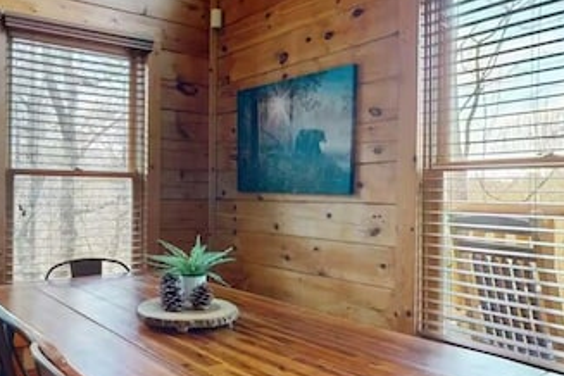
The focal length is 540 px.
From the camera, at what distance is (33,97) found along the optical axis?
2.89m

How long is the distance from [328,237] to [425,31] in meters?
1.07

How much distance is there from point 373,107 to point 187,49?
4.84ft

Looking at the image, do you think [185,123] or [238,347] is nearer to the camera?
[238,347]

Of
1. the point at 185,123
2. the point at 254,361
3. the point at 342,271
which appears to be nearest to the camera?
the point at 254,361

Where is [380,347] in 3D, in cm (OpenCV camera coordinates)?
(28, 46, 159)

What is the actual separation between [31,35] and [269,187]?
4.99ft

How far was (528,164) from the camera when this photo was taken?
199 cm

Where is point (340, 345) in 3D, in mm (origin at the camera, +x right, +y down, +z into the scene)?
(170, 463, 1597)

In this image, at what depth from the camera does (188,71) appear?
11.4 feet

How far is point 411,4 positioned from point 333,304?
1.44 m

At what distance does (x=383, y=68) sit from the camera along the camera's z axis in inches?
97.6

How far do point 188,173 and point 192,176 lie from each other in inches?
1.3

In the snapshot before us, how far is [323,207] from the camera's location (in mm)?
2778

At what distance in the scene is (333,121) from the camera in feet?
8.82

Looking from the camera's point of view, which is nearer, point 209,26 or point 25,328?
point 25,328

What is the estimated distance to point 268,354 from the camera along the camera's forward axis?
4.93ft

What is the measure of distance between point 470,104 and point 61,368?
1753 millimetres

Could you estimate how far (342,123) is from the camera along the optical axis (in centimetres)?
265

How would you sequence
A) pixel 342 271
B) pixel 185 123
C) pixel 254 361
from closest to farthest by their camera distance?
pixel 254 361, pixel 342 271, pixel 185 123

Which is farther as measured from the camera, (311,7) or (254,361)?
(311,7)

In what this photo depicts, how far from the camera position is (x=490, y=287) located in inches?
83.5

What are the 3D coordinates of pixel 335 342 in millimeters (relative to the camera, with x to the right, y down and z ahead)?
(158, 463, 1630)
